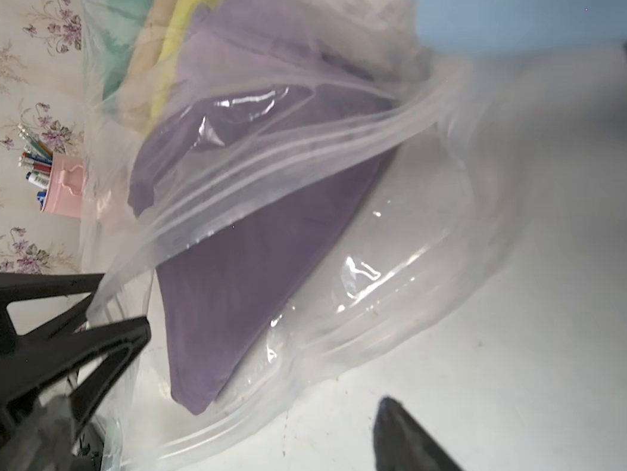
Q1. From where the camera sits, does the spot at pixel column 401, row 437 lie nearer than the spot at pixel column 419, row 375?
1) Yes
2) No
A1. 1) Yes

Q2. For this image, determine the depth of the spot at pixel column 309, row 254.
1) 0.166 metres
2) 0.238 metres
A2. 2) 0.238 metres

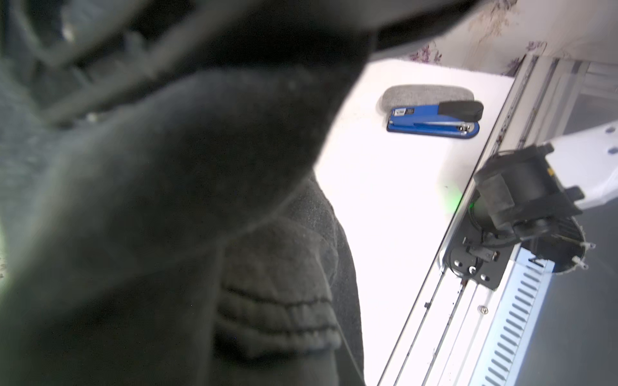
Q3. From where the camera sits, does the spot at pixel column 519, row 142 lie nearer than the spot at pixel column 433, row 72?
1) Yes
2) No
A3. 1) Yes

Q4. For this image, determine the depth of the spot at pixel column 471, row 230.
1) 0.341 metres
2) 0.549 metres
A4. 1) 0.341 metres

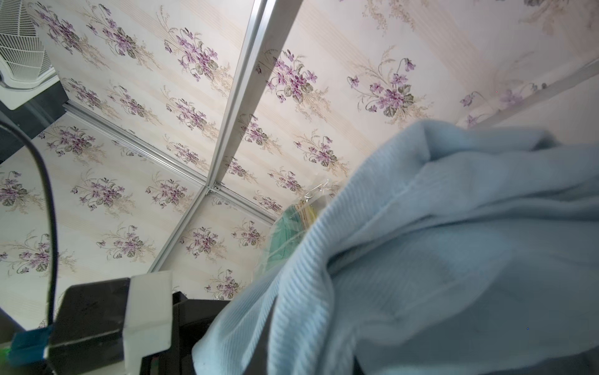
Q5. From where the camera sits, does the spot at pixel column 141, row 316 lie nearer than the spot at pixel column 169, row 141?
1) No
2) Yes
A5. 2) Yes

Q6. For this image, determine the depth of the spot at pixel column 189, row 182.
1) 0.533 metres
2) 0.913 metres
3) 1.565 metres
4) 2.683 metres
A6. 2) 0.913 metres

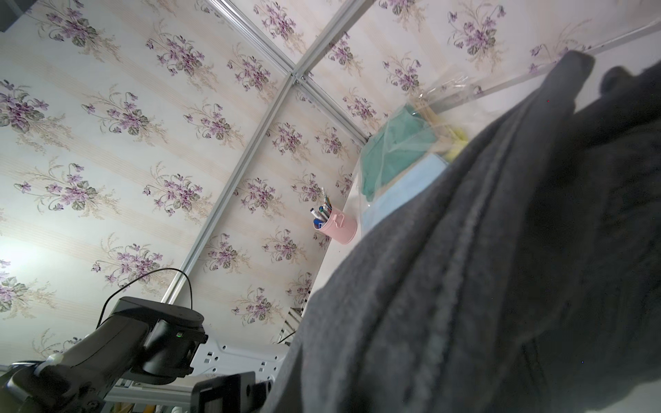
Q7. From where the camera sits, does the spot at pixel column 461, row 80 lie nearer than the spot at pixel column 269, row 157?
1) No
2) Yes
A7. 2) Yes

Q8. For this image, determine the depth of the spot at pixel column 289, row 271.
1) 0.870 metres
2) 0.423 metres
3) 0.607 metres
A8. 1) 0.870 metres

